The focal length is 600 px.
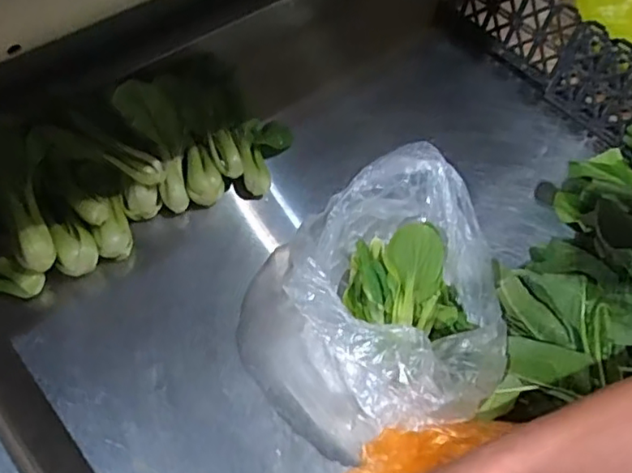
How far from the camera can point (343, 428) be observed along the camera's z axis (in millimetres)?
575

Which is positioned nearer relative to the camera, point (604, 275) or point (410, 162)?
point (604, 275)

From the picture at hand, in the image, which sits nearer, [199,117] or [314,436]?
[314,436]

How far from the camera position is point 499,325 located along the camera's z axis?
0.530 metres

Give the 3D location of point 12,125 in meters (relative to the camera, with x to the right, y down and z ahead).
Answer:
(-0.301, -0.110, 0.596)

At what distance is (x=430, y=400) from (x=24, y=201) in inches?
16.77

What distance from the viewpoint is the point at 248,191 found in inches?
27.04

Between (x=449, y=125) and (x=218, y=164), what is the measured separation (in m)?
0.325

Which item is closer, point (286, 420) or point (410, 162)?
point (286, 420)

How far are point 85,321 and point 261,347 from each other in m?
0.180

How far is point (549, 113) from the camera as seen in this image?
830 mm

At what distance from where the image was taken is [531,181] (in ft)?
2.510

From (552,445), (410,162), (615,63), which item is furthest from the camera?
(615,63)

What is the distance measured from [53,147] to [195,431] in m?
0.318

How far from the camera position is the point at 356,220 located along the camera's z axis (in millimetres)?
643

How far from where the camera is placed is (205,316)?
0.607 meters

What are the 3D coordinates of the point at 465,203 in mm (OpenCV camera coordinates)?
(163, -36, 662)

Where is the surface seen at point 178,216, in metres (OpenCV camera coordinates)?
(-0.156, -0.023, 0.683)

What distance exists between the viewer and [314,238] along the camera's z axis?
601 mm

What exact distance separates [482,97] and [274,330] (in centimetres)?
47.3

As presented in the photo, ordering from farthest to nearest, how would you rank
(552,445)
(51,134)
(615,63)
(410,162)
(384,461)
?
(615,63) → (410,162) → (51,134) → (384,461) → (552,445)

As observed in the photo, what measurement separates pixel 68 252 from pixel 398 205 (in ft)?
1.142

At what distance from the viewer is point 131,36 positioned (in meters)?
0.718
